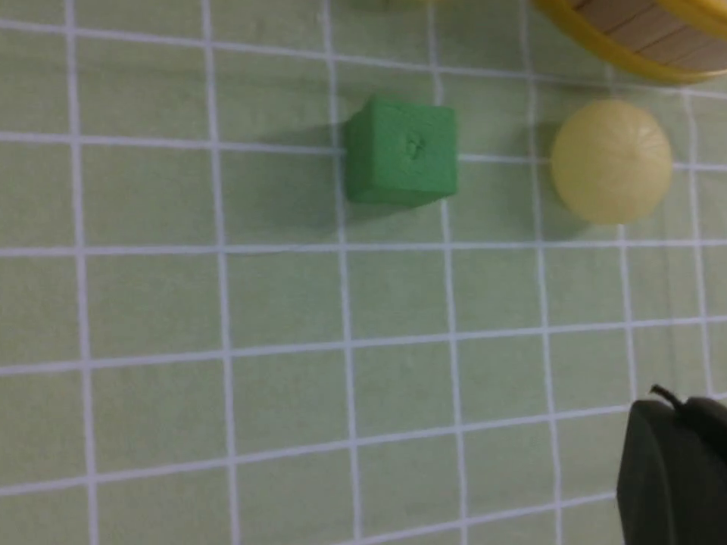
At what distance from the camera does the spot at pixel [17, 484] appear?
(a) 0.24m
(b) 0.13m
(c) 0.07m
(a)
how far away is the spot at pixel [70, 424] from the camera in this shot
(a) 0.18m
(b) 0.34m
(c) 0.13m
(d) 0.25m
(d)
Is the spot at pixel [582, 362] less than 0.7m from the camera?
(a) No
(b) Yes
(b)
is the spot at pixel [503, 490] further away than 0.2m from cam
(a) Yes
(b) No
(a)
